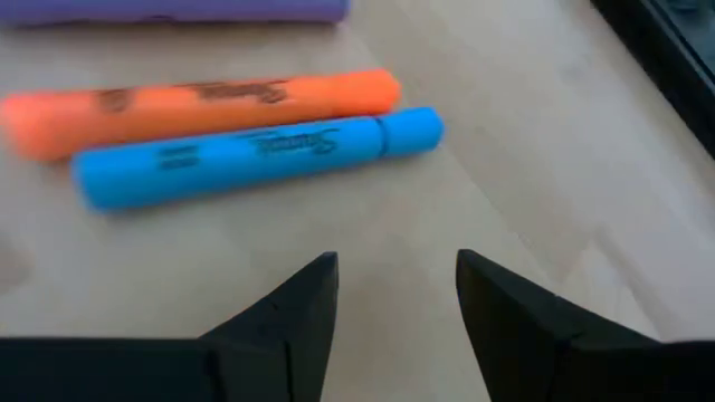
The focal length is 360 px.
Q1. If someone said the camera shows the blue marker at [137, 174] on the gripper's right, would you agree or disagree?
A1. disagree

Q2. Would cropping away the left half of the photo leave the blue marker at [137, 174] in it?
A2. no

Q3. Were the orange marker at [60, 123] moved across to the gripper's other side, would it appear right of the gripper in the image?
A3. yes

Q4. If the camera pans right, does the orange marker at [60, 123] leave the frame later or earlier than whatever is at the centre right now?
A4. earlier

